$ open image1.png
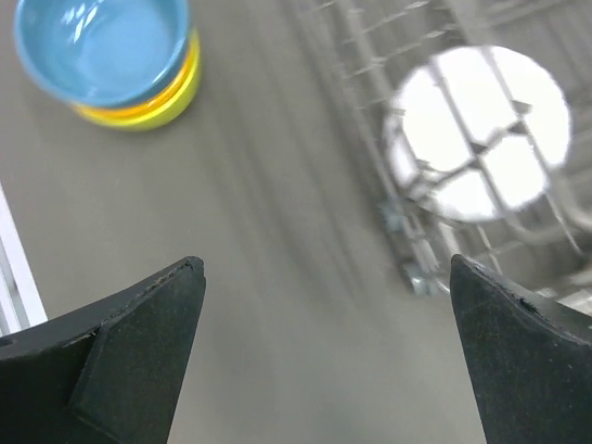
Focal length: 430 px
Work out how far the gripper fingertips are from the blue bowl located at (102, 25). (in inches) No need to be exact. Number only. 11
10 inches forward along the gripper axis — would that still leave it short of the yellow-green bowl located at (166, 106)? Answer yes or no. no
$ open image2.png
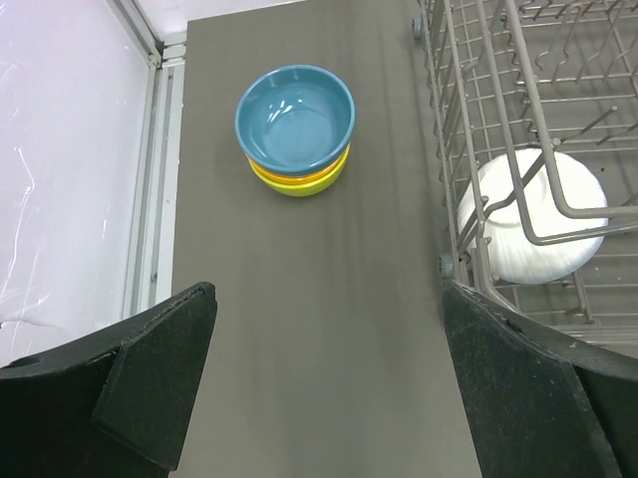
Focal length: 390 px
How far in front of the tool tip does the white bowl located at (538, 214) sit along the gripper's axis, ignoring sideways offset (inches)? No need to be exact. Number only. 5
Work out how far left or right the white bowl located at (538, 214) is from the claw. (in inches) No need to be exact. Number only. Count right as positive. +6
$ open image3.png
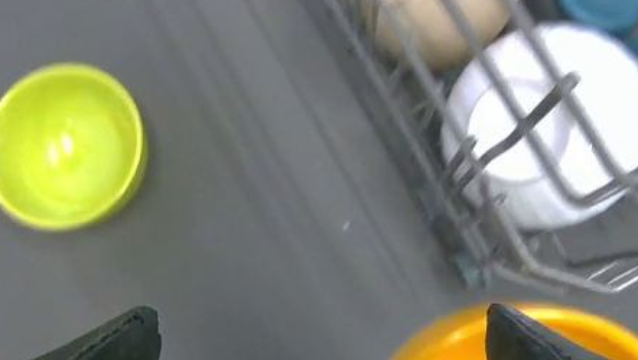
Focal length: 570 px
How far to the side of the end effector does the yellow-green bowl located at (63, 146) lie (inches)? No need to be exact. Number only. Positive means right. -7
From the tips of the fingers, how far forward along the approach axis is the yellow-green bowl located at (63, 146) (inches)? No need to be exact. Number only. 9
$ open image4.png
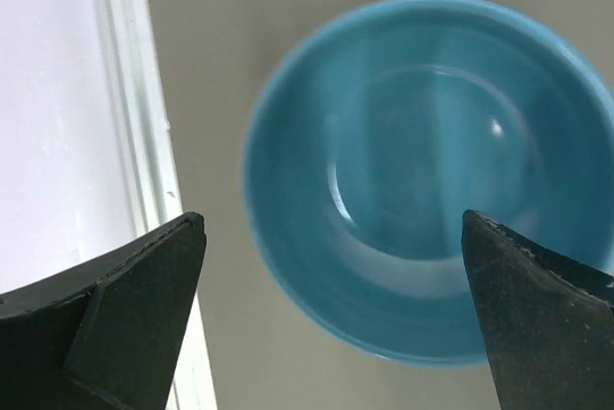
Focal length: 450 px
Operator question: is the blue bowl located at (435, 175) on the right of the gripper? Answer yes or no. yes
